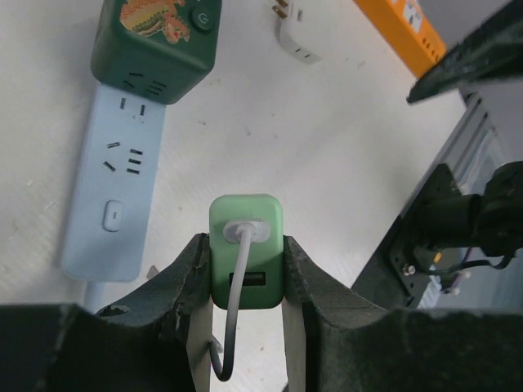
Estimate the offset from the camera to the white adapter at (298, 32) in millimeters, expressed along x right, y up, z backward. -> (36, 153, -336)
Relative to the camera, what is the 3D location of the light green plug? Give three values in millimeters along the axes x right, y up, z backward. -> (-10, -5, -130)
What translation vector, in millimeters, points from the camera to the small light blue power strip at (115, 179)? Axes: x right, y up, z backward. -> (-88, 8, -212)
